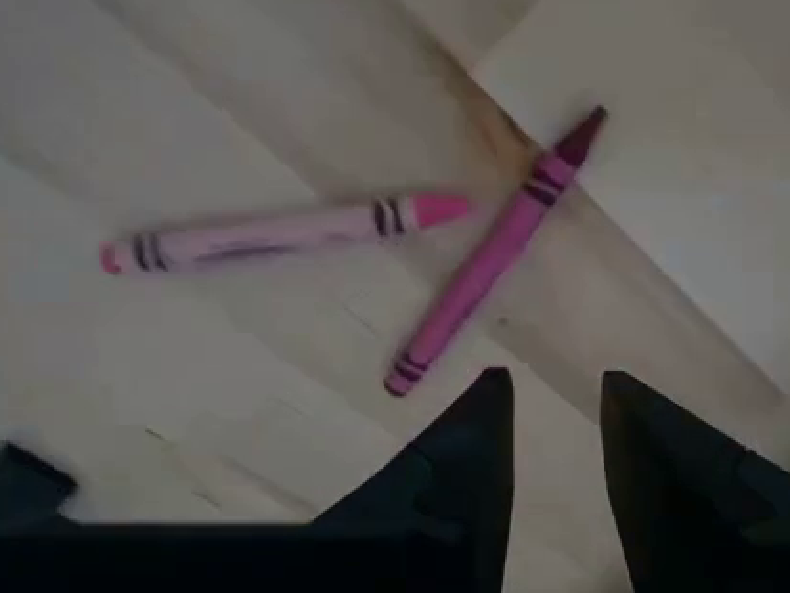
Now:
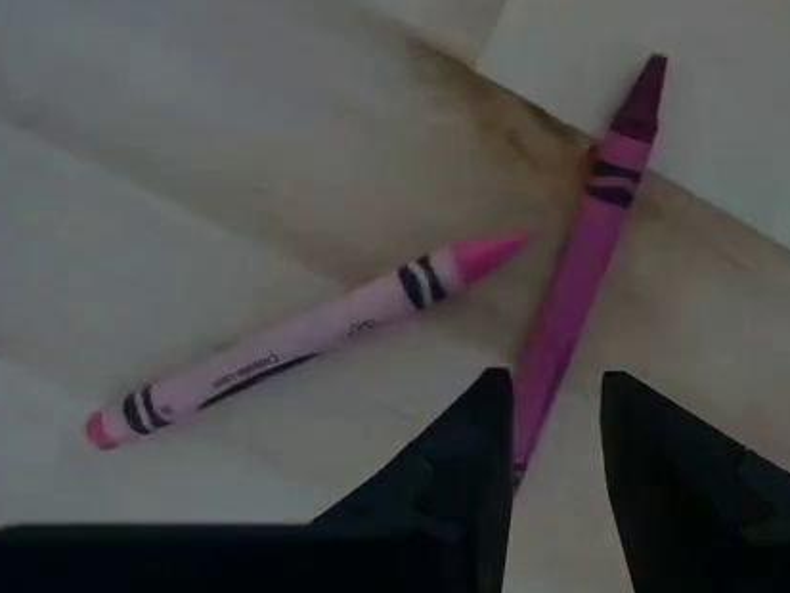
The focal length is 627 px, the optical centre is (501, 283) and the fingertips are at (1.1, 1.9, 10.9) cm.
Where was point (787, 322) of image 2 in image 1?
[637, 313]
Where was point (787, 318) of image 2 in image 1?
[638, 310]
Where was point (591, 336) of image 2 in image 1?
[499, 288]
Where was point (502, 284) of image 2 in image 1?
[445, 233]
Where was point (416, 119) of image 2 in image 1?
[414, 97]
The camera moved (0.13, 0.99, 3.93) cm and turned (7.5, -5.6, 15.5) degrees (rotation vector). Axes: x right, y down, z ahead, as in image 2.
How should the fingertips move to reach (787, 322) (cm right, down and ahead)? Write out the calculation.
In image 1: (637, 313)
Lens distortion: small
With the camera's turn undone = (637, 313) rotated by (-7.5, 5.6, -15.5) degrees = (719, 350)
Disparity in x = 719 - 787 = -68 px
Pixels from centre = 719 - 501 = 218 px
Depth = (focal length * move right - pixels from centre * move ahead) / disparity = (627 * 0.13 - 218 * 3.93) / (-68) = (81.51 - 856.74) / (-68) = -775.23 / (-68) = 11.4 cm
Right of the camera = (x - centre x) * depth / focal length = (787 - 501) * 11.4 / 627 = 5.2 cm
Down from the camera = (y - centre y) * depth / focal length = (322 - 283) * 11.4 / 627 = 0.7 cm
From the fingertips = (right, down, depth) - fingertips = (5.2, 0.7, 11.4) - (1.1, 1.9, 10.9) = (4.1, -1.2, 0.5) cm
Would closing now pinch that exact spot? maybe
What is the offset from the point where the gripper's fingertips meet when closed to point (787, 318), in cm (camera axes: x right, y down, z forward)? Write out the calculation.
In image 1: (638, 310)
Lens distortion: small
With the camera's turn undone = (638, 310) rotated by (-7.5, 5.6, -15.5) degrees = (719, 346)
Disparity in x = 719 - 787 = -68 px
Pixels from centre = 719 - 501 = 218 px
Depth = (focal length * move right - pixels from centre * move ahead) / disparity = (627 * 0.13 - 218 * 3.93) / (-68) = (81.51 - 856.74) / (-68) = -775.23 / (-68) = 11.4 cm
Right of the camera = (x - centre x) * depth / focal length = (787 - 501) * 11.4 / 627 = 5.2 cm
Down from the camera = (y - centre y) * depth / focal length = (318 - 283) * 11.4 / 627 = 0.6 cm
From the fingertips = (right, down, depth) - fingertips = (5.2, 0.6, 11.4) - (1.1, 1.9, 10.9) = (4.1, -1.3, 0.5) cm
Would closing now pinch that exact spot? maybe
